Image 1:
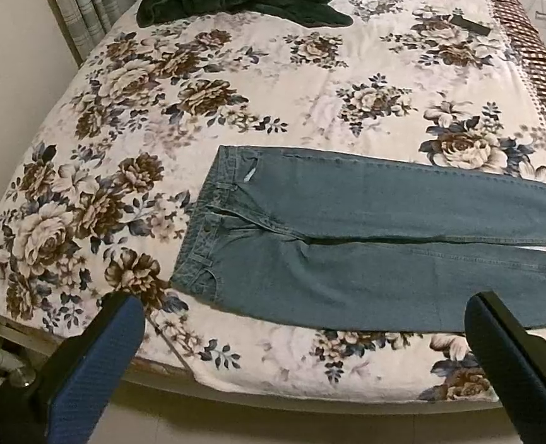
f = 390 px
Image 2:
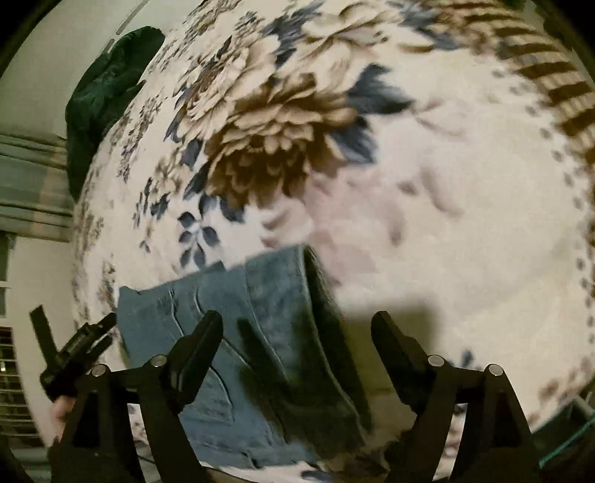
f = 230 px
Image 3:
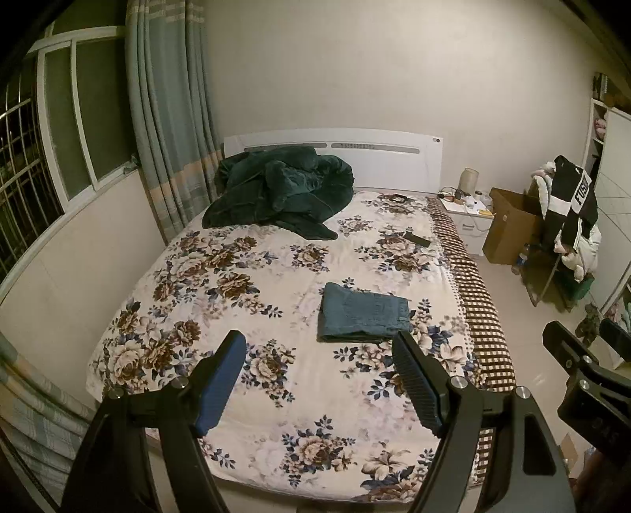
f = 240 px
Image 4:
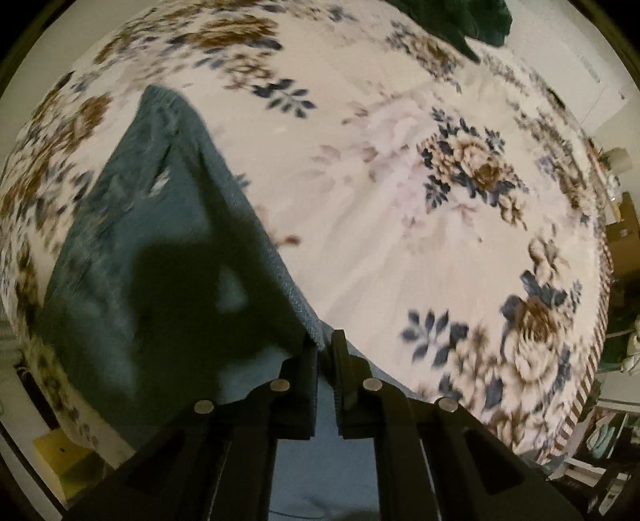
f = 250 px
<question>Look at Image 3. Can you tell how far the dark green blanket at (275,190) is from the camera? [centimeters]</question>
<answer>135.2 centimeters.</answer>
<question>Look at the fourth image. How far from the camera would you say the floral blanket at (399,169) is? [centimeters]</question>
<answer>27.2 centimeters.</answer>
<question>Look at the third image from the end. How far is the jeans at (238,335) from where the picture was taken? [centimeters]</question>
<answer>17.2 centimeters.</answer>
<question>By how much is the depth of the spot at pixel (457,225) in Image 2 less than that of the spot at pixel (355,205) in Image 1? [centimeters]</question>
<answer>72.2 centimeters.</answer>
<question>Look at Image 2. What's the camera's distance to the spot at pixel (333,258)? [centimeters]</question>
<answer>16.2 centimeters.</answer>
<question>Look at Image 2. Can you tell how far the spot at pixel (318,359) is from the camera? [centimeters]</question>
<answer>14.5 centimeters.</answer>
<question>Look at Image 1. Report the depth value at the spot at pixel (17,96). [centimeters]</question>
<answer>125.8 centimeters.</answer>
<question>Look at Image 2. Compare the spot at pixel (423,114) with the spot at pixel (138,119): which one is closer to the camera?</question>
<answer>The spot at pixel (423,114).</answer>
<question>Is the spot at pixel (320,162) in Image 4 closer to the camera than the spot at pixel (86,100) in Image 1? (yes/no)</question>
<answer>Yes.</answer>
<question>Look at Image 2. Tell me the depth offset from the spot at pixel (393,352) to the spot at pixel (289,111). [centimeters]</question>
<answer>11.0 centimeters.</answer>
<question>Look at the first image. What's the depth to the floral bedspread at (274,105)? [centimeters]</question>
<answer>102.5 centimeters.</answer>
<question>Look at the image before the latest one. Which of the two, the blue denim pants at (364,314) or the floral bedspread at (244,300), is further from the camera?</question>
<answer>The floral bedspread.</answer>
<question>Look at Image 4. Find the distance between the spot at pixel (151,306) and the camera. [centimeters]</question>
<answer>17.0 centimeters.</answer>
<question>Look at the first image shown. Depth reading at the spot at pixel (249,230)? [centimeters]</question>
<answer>84.4 centimeters.</answer>
